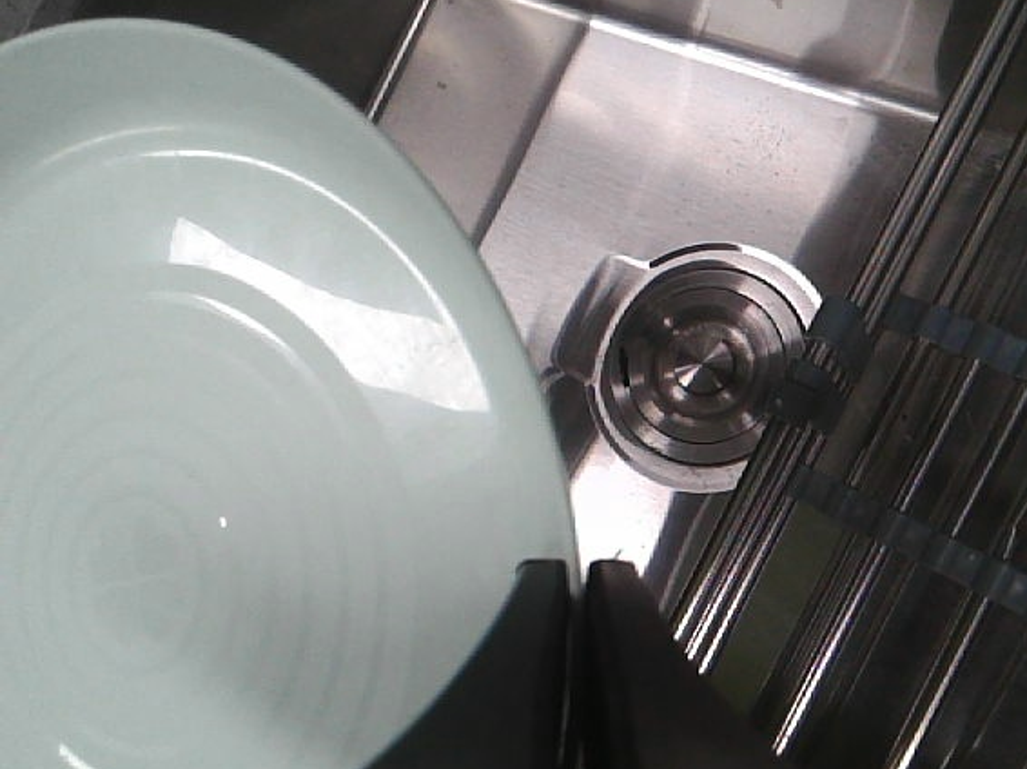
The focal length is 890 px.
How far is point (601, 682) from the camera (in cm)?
8.9
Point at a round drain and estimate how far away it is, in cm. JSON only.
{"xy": [703, 343], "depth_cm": 50.0}
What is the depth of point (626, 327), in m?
0.518
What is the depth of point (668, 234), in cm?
51.9
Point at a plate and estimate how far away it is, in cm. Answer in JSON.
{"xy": [280, 465], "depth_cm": 15.6}
